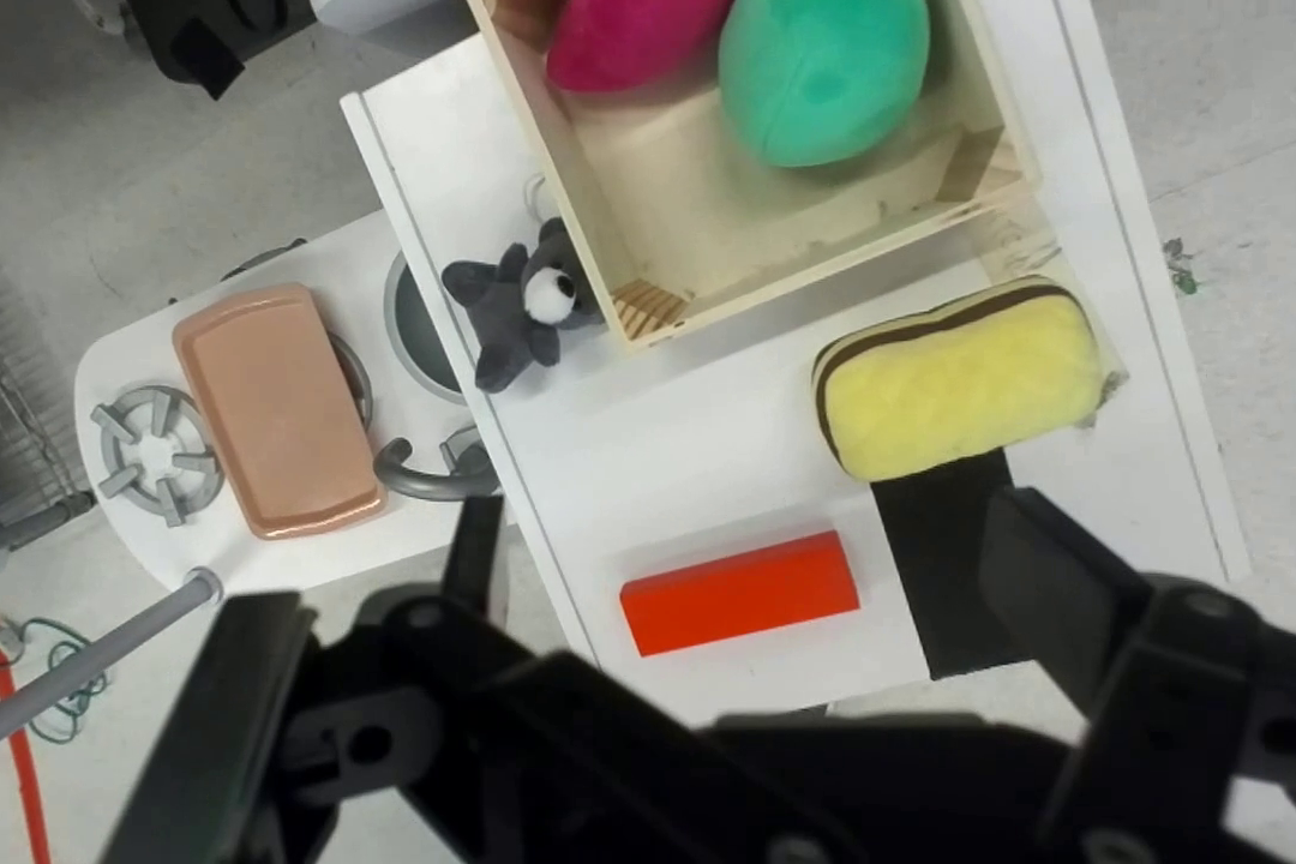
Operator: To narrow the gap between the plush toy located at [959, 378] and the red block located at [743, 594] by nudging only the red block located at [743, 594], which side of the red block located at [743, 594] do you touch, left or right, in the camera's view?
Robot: Left
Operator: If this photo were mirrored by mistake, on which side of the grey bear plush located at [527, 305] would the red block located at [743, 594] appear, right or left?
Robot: Left
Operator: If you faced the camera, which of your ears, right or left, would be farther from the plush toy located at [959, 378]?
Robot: Right
